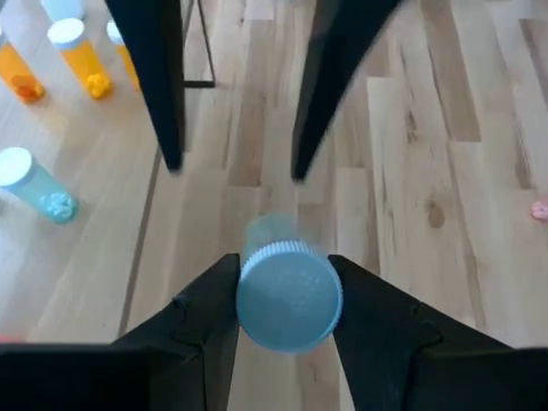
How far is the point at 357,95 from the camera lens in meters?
0.492

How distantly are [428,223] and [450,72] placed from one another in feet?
0.750

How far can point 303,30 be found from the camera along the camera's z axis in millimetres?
548

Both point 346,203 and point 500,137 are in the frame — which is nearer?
point 346,203

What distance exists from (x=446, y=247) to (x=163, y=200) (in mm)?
319

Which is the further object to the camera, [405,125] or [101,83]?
[405,125]

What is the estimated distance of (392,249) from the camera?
400 millimetres

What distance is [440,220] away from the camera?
16.26 inches

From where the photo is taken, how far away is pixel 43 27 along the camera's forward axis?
0.349m

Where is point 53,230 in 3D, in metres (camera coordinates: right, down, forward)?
(-0.159, 0.018, 0.257)

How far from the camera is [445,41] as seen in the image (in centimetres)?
53.0

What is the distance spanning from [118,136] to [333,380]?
0.289 m

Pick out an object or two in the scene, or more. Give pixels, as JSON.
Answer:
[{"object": "clear bottle", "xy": [284, 290]}]

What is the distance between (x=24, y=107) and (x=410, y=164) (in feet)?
1.320

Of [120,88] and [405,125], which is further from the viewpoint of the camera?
[405,125]

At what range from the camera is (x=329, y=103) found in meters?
0.099

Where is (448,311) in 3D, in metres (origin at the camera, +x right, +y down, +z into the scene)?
(0.172, 0.105, 0.371)

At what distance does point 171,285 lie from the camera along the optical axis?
0.385 metres
